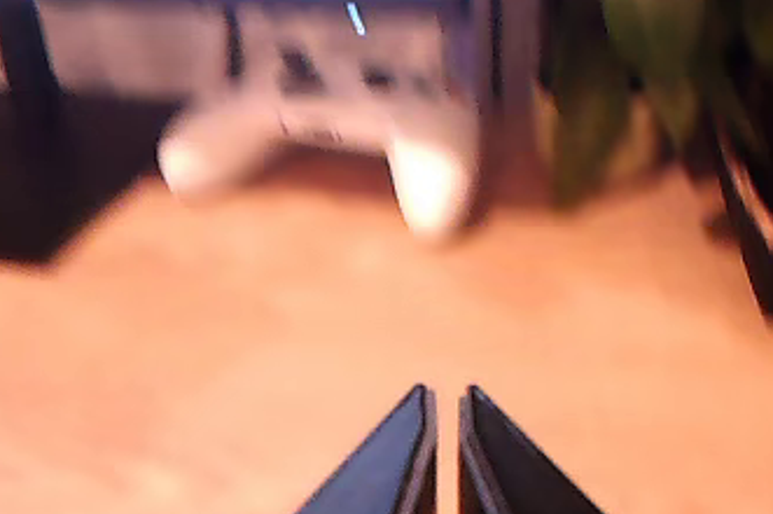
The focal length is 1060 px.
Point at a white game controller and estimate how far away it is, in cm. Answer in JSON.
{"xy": [316, 85], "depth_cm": 51.1}
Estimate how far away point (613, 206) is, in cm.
48.7
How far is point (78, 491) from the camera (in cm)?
33.6
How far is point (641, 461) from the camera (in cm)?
33.7
